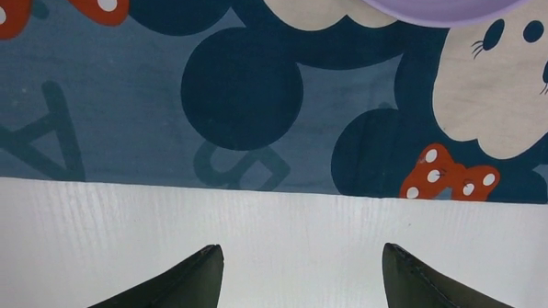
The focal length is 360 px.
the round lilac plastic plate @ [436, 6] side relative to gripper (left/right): right
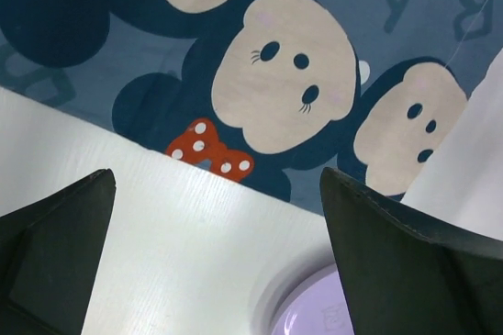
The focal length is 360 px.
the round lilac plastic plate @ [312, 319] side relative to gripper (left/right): right
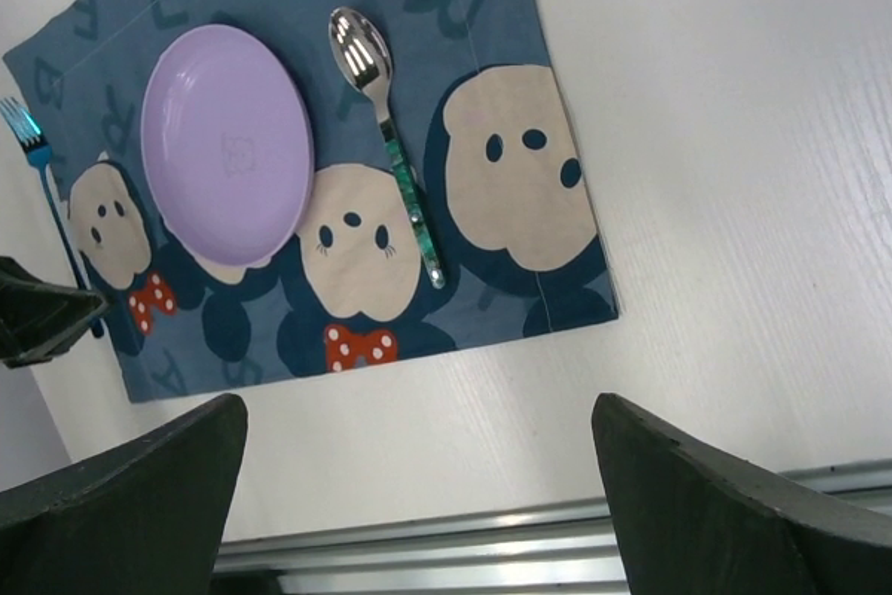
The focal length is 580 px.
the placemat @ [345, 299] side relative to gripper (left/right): left
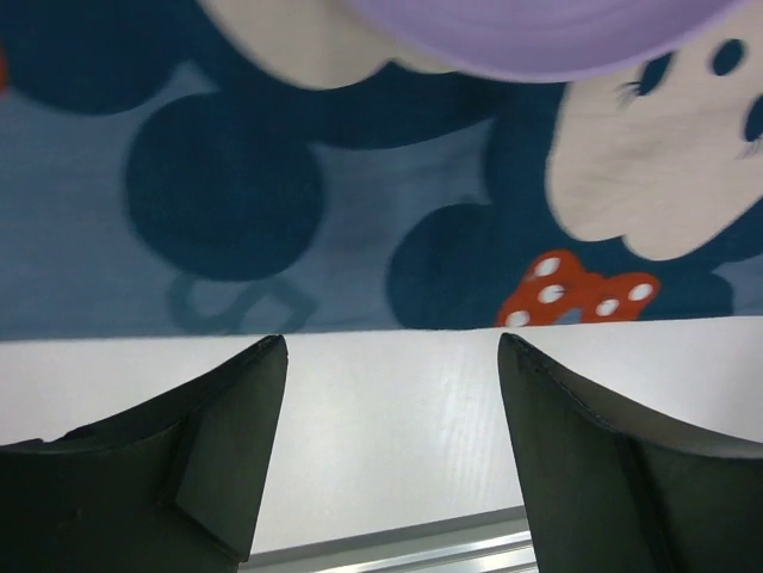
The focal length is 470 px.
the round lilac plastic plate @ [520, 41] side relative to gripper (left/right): right
